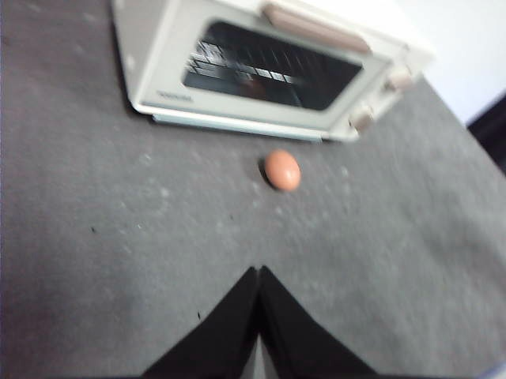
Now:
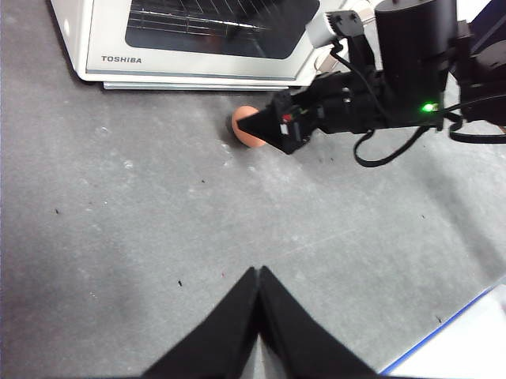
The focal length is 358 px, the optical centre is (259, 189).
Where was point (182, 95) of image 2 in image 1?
[220, 134]
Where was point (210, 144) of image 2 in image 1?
[242, 183]
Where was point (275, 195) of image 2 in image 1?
[299, 239]
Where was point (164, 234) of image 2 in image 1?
[189, 265]
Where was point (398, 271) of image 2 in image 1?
[416, 334]
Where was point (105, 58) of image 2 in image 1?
[160, 93]
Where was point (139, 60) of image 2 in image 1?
[190, 98]
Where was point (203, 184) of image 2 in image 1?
[231, 220]
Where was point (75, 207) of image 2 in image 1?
[110, 227]
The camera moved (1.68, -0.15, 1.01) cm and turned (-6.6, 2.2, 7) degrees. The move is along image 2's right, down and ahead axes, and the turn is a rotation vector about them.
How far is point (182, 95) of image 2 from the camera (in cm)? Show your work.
Match in image 1: (220, 134)
Lens distortion: small
Without the rotation = (220, 134) rotated by (6.6, -2.2, -7) degrees = (196, 97)
Parallax in x = 196 − 182 = 14 px
Pixels from centre = 196 − 259 = -63 px
Depth = (focal length × move right − pixels from centre × move ahead) ÷ parallax = (358 × 1.68 − (-63) × 1.01) ÷ 14 = (601.44 − (-63.63)) ÷ 14 = 665.07 ÷ 14 = 47.5 cm
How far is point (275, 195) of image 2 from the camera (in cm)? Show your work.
Match in image 1: (299, 239)
Lens distortion: small
Without the rotation = (299, 239) rotated by (6.6, -2.2, -7) degrees = (288, 193)
Parallax in x = 288 − 275 = 13 px
Pixels from centre = 288 − 259 = 29 px
Depth = (focal length × move right − pixels from centre × move ahead) ÷ parallax = (358 × 1.68 − 29 × 1.01) ÷ 13 = (601.44 − 29.29) ÷ 13 = 572.15 ÷ 13 = 44.0 cm
